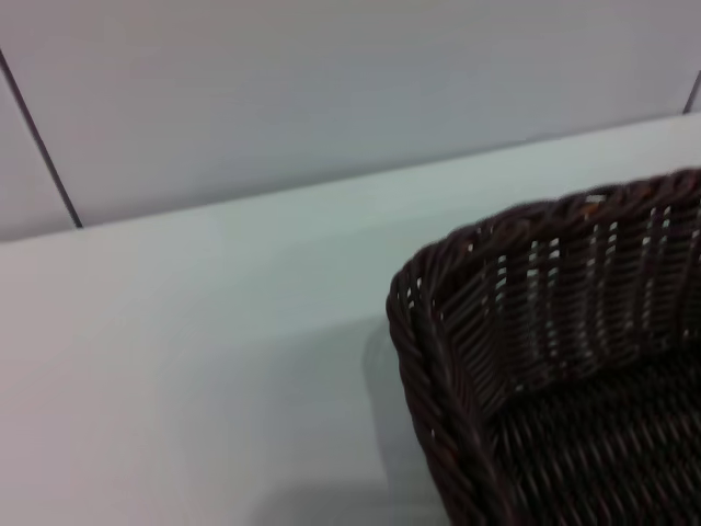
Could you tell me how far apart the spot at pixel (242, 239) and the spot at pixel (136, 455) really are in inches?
5.6 inches
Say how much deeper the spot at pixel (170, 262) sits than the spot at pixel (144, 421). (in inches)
2.7 inches
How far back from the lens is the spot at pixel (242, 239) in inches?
15.7 inches
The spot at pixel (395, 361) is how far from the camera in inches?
13.2 inches
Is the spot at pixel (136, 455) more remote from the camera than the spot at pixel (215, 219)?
no
